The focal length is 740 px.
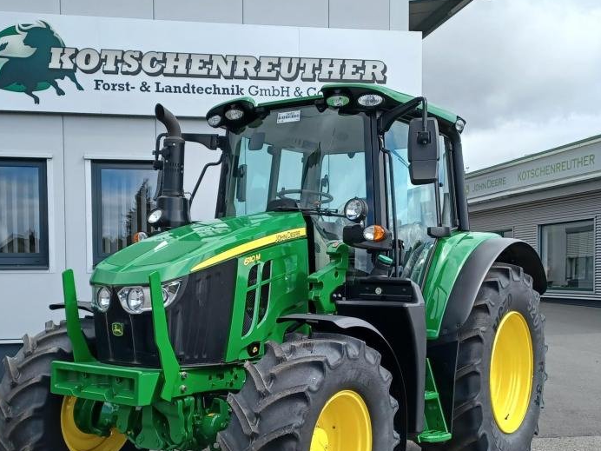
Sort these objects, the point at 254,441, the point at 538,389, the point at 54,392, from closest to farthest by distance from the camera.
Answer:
1. the point at 254,441
2. the point at 54,392
3. the point at 538,389

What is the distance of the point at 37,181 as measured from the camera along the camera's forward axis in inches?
327

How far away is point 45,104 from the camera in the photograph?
8195mm

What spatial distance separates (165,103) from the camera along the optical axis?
849 cm

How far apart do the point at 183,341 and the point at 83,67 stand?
17.8 ft

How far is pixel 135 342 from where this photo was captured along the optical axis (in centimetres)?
382

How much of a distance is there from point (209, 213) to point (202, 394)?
2127 mm

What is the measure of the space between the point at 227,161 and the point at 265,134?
38 cm

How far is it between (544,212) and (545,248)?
3.40ft

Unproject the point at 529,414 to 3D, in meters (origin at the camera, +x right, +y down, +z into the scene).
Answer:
(1.75, 1.46, 5.66)

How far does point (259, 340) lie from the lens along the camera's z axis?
4.08 m

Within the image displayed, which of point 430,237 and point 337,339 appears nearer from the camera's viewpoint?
point 337,339

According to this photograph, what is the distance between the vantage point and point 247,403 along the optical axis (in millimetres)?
3385

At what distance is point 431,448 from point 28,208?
5.41 metres

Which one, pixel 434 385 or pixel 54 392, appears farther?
pixel 434 385

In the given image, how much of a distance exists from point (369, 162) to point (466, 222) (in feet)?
5.61

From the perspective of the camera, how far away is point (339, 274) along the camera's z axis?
4.51 m

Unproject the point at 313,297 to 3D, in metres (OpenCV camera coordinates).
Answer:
(0.08, 0.42, 4.29)

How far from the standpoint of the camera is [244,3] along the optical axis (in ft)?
29.0

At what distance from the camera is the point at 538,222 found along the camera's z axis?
22.3 m

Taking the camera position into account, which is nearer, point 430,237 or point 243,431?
point 243,431

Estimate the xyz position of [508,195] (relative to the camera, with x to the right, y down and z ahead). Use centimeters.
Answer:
(623, -87, 2278)

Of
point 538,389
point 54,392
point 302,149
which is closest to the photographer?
point 54,392
